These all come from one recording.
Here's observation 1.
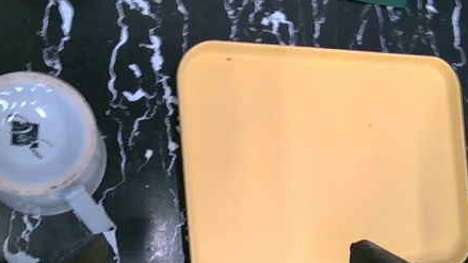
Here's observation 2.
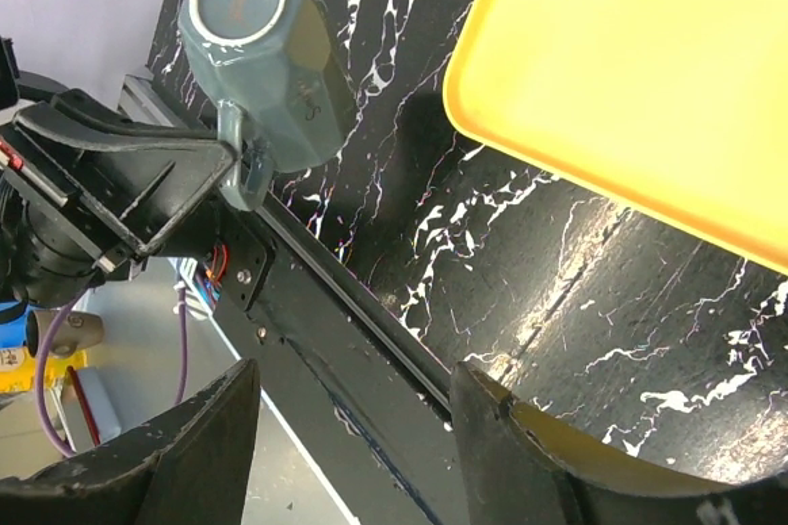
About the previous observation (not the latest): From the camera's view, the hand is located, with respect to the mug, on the right.
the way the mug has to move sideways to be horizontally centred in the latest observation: right.
